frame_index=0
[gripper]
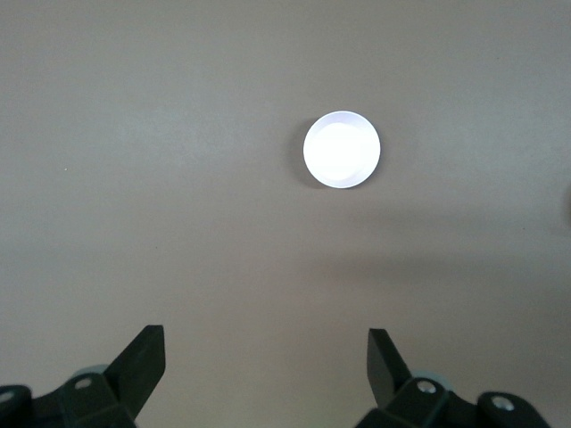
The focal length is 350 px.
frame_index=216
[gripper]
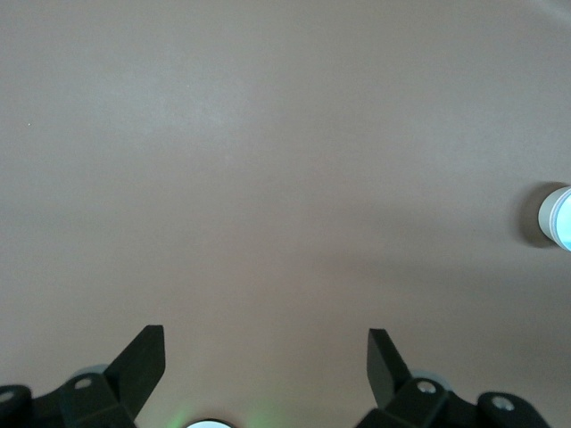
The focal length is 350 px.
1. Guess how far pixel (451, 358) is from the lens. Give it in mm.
Approximately 660 millimeters
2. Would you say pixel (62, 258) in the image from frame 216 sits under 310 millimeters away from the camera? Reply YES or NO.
NO
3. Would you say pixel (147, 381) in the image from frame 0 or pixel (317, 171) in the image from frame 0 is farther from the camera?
Pixel (317, 171) in the image from frame 0
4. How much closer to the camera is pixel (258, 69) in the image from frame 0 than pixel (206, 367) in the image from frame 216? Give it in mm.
95 millimeters
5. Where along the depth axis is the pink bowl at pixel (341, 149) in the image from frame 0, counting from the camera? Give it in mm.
Approximately 584 millimeters
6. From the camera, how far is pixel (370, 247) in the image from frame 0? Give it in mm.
Approximately 608 millimeters
